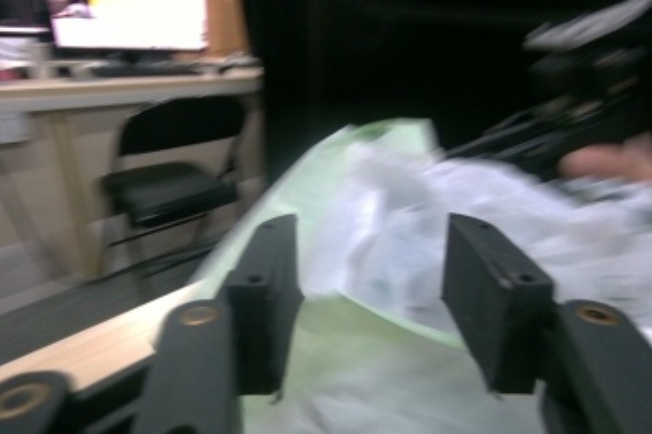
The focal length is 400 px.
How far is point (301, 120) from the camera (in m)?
1.638
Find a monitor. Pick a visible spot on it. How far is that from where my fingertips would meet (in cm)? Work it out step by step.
Where the fingertips would meet: at (370, 244), depth ≈ 11.2 cm
Monitor: at (130, 26), depth ≈ 158.6 cm
Ahead = object depth − fingertip depth = 158.6 − 11.2 = 147.4 cm
Right of the fingertips ≈ -81.7 cm
Down from the fingertips ≈ -78.3 cm
Straight-line distance = √(ahead² + right² + down²) = √(147.4² + (-81.7)² + (-78.3)²) = 185.8 cm
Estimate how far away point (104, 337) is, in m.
0.470
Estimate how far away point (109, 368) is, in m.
0.432
